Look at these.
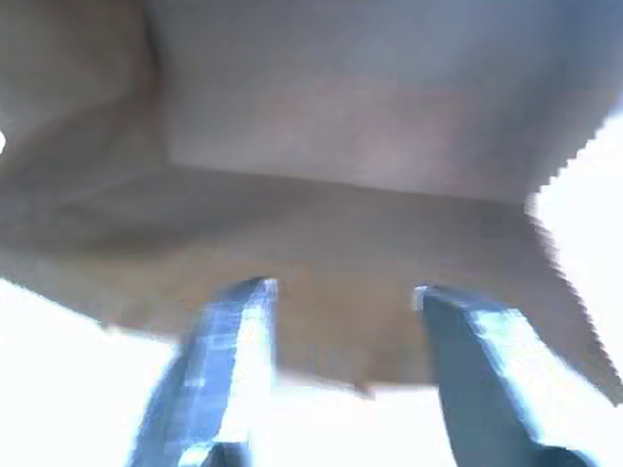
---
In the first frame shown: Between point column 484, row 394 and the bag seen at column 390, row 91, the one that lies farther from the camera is the bag seen at column 390, row 91.
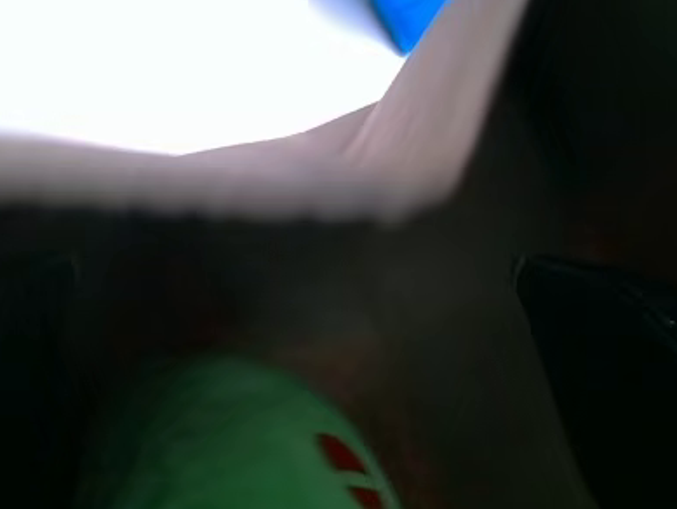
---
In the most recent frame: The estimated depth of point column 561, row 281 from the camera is 9.7 cm.
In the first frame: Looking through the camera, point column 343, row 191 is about 24.3 cm away.
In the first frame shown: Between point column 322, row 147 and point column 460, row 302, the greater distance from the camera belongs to point column 322, row 147.
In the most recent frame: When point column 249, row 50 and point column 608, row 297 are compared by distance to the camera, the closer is point column 608, row 297.
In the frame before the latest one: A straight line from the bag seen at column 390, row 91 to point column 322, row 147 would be 4.3 cm long.
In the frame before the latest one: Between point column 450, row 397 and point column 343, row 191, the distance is 16.7 cm.
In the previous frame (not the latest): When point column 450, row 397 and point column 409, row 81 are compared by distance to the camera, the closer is point column 450, row 397.
